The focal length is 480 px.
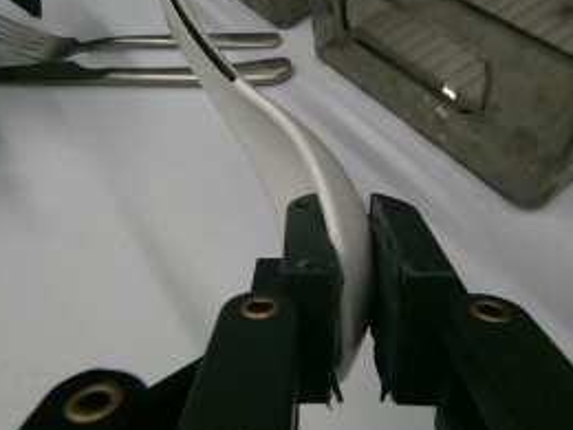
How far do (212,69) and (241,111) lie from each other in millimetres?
20

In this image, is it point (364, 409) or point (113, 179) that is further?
point (113, 179)

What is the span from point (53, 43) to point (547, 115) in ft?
0.966

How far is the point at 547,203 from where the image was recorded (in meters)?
0.197

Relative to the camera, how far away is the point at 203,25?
0.994 ft

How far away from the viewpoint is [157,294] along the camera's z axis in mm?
201

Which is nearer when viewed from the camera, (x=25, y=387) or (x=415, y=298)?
(x=415, y=298)

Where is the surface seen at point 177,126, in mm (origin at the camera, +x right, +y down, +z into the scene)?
(-58, -47, 255)

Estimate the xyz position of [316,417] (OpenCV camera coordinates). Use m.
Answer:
(0.010, 0.069, 0.165)

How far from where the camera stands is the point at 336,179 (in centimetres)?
10.1

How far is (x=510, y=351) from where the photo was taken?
6.0 cm

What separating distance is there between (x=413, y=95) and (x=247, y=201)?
89 mm

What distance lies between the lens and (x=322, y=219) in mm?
93

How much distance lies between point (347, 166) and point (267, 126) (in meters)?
0.112

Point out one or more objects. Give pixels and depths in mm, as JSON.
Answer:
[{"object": "bin", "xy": [536, 54], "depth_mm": 146}, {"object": "fork", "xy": [109, 40], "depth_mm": 303}]

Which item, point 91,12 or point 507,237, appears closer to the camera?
point 507,237

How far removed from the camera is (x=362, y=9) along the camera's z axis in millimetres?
208

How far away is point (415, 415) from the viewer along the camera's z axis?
161 mm
